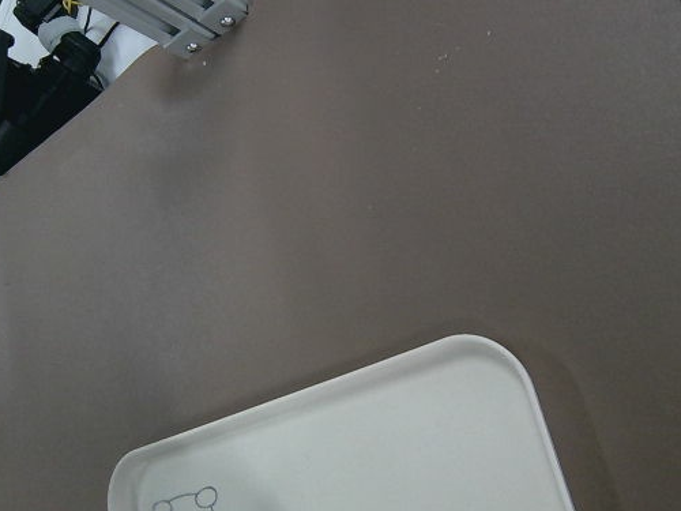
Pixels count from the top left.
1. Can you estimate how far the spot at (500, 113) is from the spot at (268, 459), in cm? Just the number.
23.9
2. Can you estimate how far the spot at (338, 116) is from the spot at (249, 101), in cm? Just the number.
7.6
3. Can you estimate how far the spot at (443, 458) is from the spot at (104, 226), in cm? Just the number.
32.1
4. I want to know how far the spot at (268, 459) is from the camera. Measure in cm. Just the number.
37.8
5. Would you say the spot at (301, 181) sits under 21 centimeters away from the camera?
No
